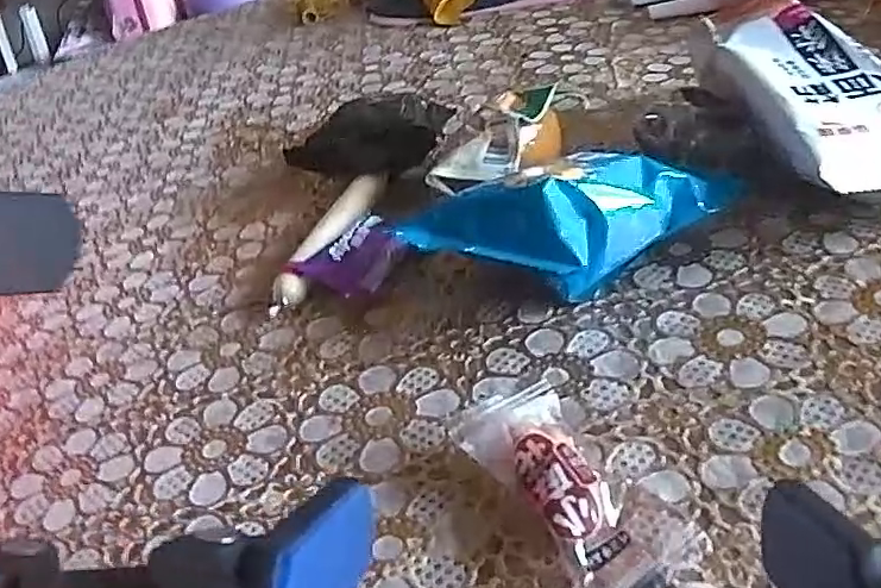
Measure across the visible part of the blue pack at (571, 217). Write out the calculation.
True span ~ 3.7 cm
Opposite edges: (554, 163), (595, 291)
Apparent span = sqrt((595 - 554)**2 + (291 - 163)**2) = 134 px
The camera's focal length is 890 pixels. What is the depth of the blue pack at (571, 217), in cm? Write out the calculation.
Distance from the camera = focal length * true span / apparent span = 890 * 3.7 / 134 = 24.6 cm
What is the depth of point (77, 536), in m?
0.205
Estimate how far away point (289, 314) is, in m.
0.275
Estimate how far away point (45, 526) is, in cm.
20.8
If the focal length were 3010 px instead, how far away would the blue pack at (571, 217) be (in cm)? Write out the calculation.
Distance from the camera = focal length * true span / apparent span = 3010 * 3.7 / 134 = 83.1 cm
